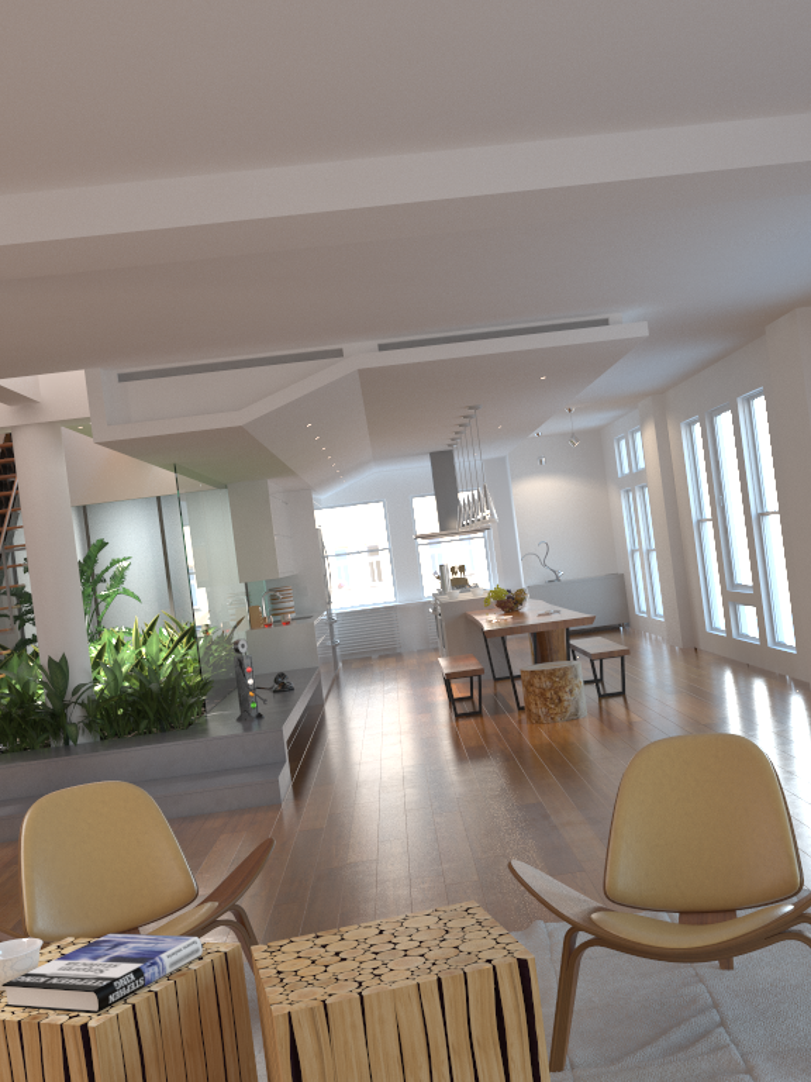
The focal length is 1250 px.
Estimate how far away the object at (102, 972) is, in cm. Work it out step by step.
Endpoints: (4, 991), (201, 944)
True size ≈ 45.7 cm
Apparent size = √((201 − 4)² + (991 − 944)²) = 203 px
Distance from the camera = focal length × true size ÷ apparent size = 1250 × 45.7 ÷ 203 = 281.4 cm
